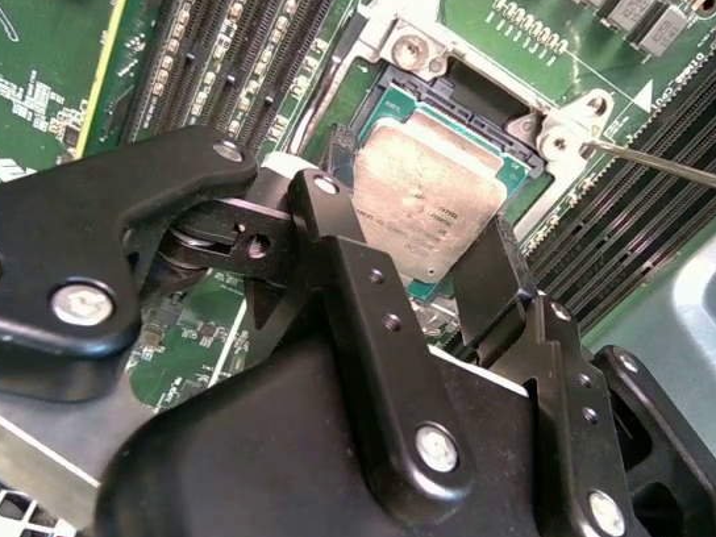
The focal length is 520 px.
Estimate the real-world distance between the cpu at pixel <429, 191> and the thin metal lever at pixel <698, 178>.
A string stretched from the cpu at pixel <429, 191> to the thin metal lever at pixel <698, 178> would measure 6.4 centimetres.
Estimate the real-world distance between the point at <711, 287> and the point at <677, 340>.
A string stretched from the point at <711, 287> to the point at <677, 340> would measure 2.0 centimetres.
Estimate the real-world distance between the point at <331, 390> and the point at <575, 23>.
A string stretched from the point at <331, 390> to the point at <575, 23> would measure 10.8 centimetres.
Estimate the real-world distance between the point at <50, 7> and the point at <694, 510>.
A string stretched from the point at <50, 7> to the point at <694, 510> would measure 17.5 centimetres.
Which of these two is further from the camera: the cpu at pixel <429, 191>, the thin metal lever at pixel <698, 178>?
Of the cpu at pixel <429, 191> and the thin metal lever at pixel <698, 178>, the more distant from the viewpoint is the cpu.
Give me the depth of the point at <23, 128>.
The point at <23, 128> lies at roughly 14.2 centimetres from the camera.
